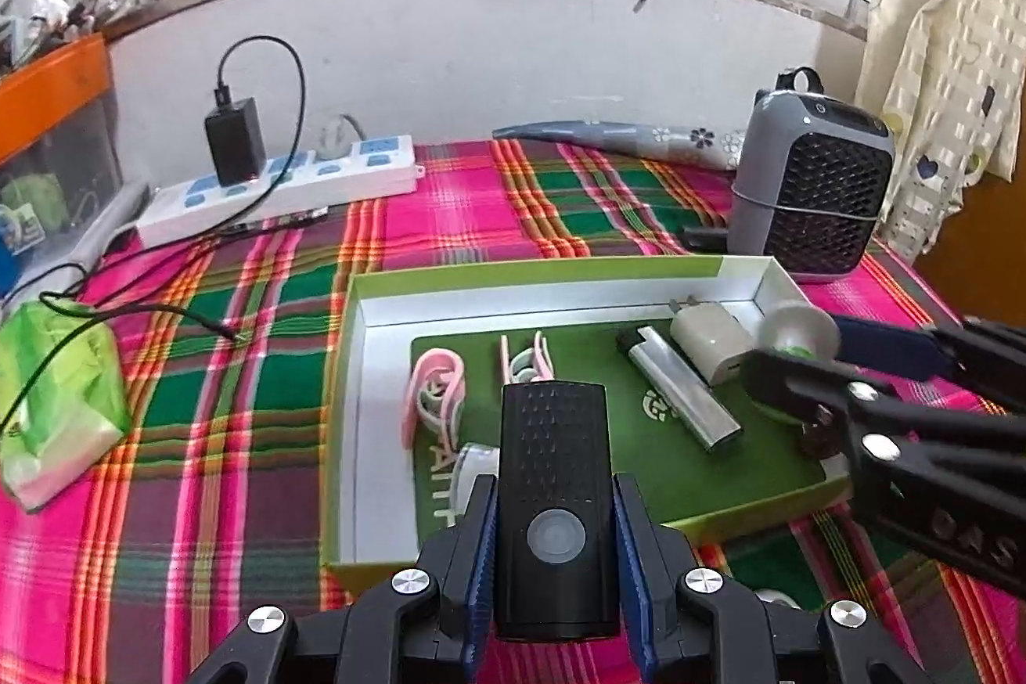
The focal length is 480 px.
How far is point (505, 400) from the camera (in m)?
0.12
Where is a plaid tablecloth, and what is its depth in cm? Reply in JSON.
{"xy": [184, 522], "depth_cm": 15.8}
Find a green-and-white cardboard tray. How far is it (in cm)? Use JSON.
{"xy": [364, 397], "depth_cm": 21.2}
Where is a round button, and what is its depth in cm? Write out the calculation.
Pixel: (557, 538)
Opposite edges: (536, 516), (576, 556)
Size in pixels = sqrt((576 - 536)**2 + (556 - 516)**2) = 57 px
Physical size ~ 1.2 cm
Depth = focal length * physical size / size in pixels = 480 * 1.2 / 57 = 10.1 cm
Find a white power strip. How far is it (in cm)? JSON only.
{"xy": [278, 197], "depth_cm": 31.7}
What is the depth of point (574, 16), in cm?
46.9
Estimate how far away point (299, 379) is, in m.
0.22
